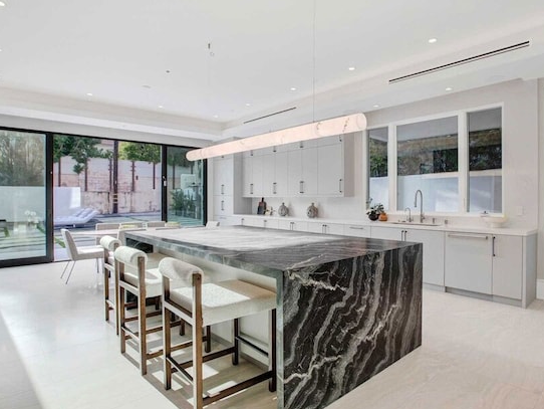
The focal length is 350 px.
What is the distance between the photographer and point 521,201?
4.22m

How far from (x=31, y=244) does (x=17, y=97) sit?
8.72 feet

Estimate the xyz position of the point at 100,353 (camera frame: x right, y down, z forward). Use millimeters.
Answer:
(-1363, 1187, 2846)

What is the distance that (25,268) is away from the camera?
6.16m

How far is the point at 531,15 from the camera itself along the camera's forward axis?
10.2 ft

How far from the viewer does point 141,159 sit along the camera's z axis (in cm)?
774

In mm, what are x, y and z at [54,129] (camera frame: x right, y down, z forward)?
(-3974, -1378, 6581)

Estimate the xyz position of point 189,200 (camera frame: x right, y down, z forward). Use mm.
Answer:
(-1976, -94, 8481)

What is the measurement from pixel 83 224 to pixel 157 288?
16.9 feet

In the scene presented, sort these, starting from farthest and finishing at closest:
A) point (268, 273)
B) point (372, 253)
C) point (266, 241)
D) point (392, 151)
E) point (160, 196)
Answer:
1. point (160, 196)
2. point (392, 151)
3. point (266, 241)
4. point (372, 253)
5. point (268, 273)

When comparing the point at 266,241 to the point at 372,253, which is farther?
the point at 266,241

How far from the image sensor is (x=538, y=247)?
13.5 ft

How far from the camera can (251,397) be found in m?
2.20

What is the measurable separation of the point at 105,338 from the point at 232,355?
1242 mm

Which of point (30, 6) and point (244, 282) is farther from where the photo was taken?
point (30, 6)

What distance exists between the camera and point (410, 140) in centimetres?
544

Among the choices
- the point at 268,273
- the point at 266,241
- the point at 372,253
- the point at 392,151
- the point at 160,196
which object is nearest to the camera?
the point at 268,273

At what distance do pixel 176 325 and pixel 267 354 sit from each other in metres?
1.31

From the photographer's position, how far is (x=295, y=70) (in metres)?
4.60

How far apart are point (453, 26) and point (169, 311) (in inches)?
141

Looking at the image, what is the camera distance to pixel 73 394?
2251mm

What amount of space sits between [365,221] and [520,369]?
3.23 m

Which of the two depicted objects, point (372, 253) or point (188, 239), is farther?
point (188, 239)
